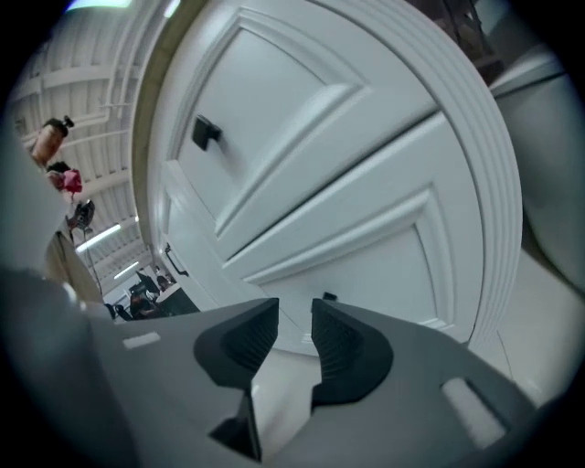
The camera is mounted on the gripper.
Prompt: quick q: the knob located at (329, 295) farther from cam than the spot at pixel (229, 286)? Answer in JSON.
Response: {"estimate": false}

Prompt: Is the spot at pixel (273, 246) nearer the camera than the spot at pixel (228, 249), or is it the reverse? Answer in JSON.
Response: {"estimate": "spot at pixel (273, 246)"}

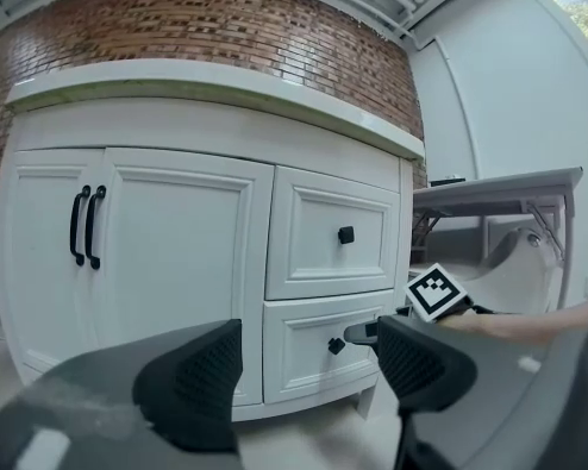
Prompt: quick q: the spot at pixel (220, 302) farther from cam than the spot at pixel (330, 283)? Answer in JSON.
Response: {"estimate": false}

